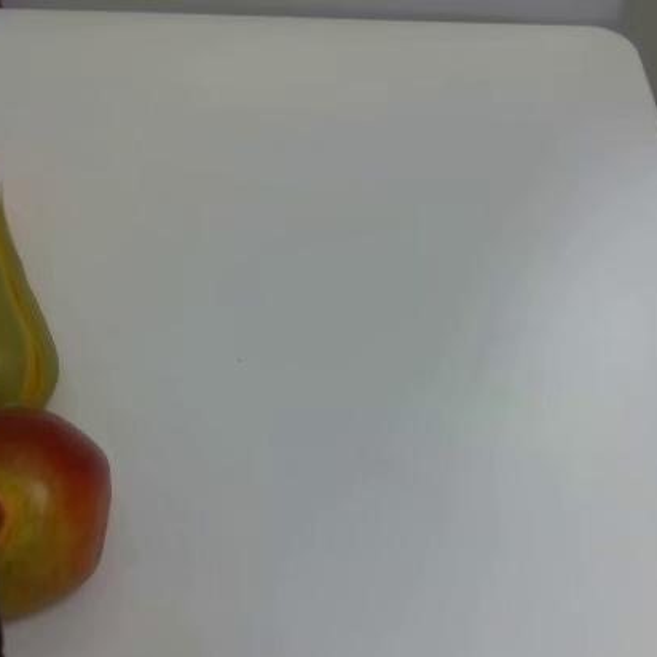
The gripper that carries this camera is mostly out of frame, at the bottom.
distance left right from fingers to the pomegranate at [13, 503]? Round it. Answer in a sentence. -> The arm's lateral step to align the jaws with the pomegranate at [13, 503] is 13 cm to the left.
What forward distance along the gripper's axis separates the fingertips from the pomegranate at [13, 503]? Round it. Answer in a sentence. -> To be level with the pomegranate at [13, 503], the gripper must still advance 19 cm.
